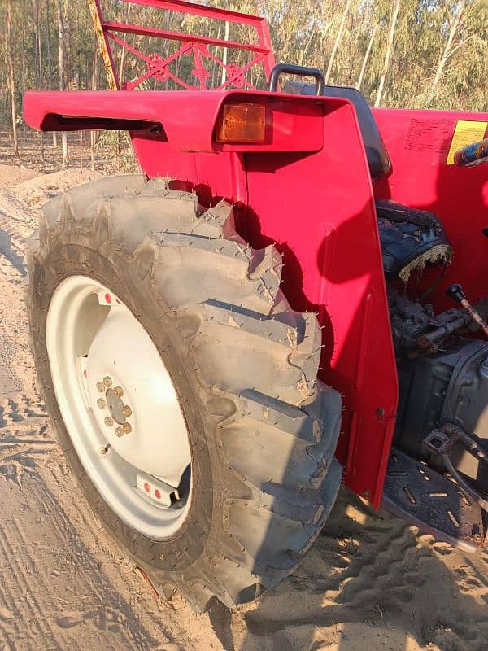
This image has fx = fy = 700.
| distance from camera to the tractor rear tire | 1.7 m |
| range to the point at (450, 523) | 2.2 m |
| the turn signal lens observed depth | 1.7 m |
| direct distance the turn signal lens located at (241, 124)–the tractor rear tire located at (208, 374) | 0.6 m |
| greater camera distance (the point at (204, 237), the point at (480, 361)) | The point at (480, 361) |
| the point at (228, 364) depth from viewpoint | 1.7 m |
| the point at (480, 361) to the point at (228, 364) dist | 1.0 m |
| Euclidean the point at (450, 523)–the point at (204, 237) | 1.2 m |
